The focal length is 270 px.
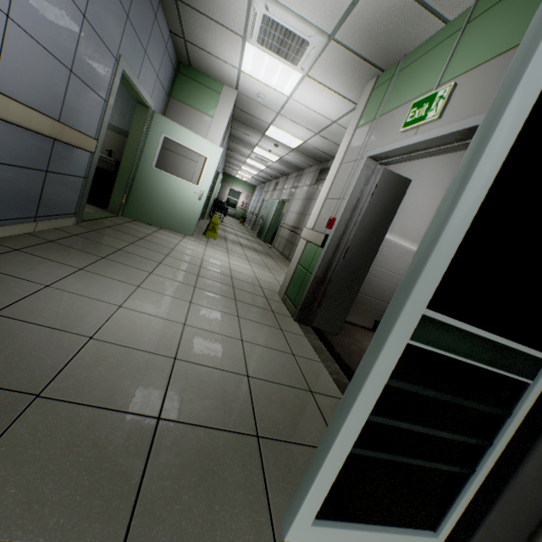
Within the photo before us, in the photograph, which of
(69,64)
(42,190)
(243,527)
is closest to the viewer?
(243,527)

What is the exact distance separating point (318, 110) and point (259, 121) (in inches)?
95.8

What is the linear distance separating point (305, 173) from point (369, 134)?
23.3 ft

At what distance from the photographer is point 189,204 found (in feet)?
19.3

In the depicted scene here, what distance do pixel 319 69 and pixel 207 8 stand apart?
1676 mm

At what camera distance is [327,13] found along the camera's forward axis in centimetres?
291

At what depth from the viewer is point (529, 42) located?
2.37 feet

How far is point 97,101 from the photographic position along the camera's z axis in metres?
3.19

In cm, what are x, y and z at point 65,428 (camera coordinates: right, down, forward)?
(-80, 61, 105)

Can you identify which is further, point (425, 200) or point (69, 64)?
point (425, 200)

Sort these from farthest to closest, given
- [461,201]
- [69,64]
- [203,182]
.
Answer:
1. [203,182]
2. [69,64]
3. [461,201]

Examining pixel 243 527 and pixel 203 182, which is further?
pixel 203 182

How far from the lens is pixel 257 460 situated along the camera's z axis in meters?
1.26

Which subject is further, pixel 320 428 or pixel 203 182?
pixel 203 182

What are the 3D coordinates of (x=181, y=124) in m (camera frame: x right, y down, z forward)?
(-1.91, -3.12, 5.79)

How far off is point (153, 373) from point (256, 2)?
13.1 ft

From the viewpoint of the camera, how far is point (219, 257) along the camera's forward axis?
5383 mm

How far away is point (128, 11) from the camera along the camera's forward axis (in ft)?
10.4

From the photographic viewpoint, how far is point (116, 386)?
1.34m

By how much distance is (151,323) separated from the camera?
2.03m

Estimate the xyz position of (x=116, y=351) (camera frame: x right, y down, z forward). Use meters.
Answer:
(-0.90, 0.47, 1.58)

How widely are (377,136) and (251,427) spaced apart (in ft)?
10.2

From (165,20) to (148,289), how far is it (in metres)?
4.44
